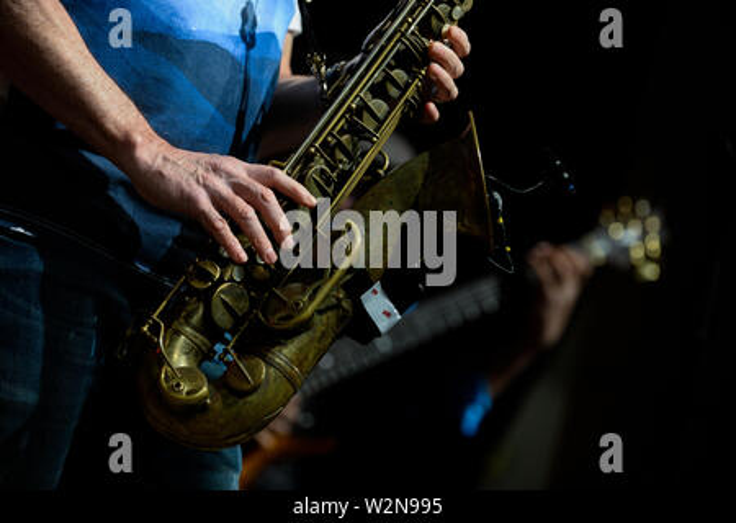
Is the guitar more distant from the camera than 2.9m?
no
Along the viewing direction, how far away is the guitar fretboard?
around 1.377m
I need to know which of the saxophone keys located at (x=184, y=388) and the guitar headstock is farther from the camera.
the guitar headstock
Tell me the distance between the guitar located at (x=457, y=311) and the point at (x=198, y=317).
around 0.761m
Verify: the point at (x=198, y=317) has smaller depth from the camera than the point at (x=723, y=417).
yes
